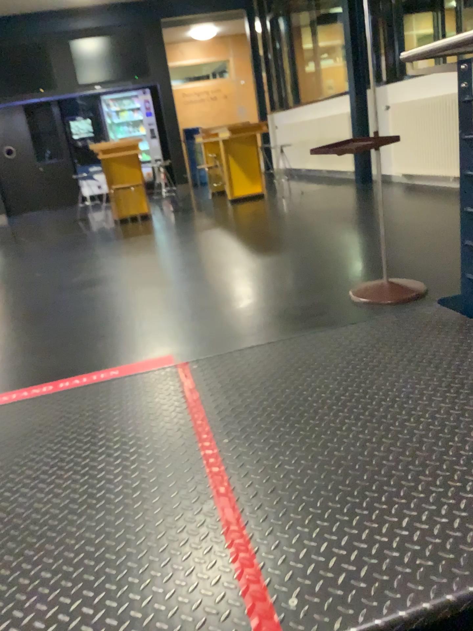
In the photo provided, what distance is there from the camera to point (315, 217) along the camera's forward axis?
4699mm

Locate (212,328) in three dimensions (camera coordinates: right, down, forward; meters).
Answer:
(-0.11, 0.09, 2.37)

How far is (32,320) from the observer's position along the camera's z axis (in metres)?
2.91

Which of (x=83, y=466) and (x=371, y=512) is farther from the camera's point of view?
(x=83, y=466)

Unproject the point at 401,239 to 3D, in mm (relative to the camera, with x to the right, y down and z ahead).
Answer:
(1044, -436, 3311)

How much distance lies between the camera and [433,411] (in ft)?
4.74

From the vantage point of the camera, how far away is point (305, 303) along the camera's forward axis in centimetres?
250

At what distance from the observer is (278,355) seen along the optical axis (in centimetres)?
198

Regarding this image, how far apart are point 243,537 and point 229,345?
1087 mm

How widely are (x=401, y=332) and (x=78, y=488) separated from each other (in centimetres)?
127

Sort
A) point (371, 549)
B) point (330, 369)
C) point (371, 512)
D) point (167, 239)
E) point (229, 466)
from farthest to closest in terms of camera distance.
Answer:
point (167, 239) → point (330, 369) → point (229, 466) → point (371, 512) → point (371, 549)

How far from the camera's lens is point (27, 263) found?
457 centimetres

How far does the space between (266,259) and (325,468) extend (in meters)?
2.29

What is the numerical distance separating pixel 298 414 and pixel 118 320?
1.38 metres

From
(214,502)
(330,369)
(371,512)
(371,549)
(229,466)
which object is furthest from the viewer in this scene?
(330,369)

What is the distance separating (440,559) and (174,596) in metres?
0.50

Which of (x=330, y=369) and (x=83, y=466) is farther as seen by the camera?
(x=330, y=369)

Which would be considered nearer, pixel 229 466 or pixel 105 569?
pixel 105 569

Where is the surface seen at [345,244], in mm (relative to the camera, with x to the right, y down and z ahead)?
(735, -433, 3539)

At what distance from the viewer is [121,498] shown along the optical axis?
1298 mm

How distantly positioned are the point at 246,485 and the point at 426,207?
334 centimetres

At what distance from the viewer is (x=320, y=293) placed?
2613 millimetres

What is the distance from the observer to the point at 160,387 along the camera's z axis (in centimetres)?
187
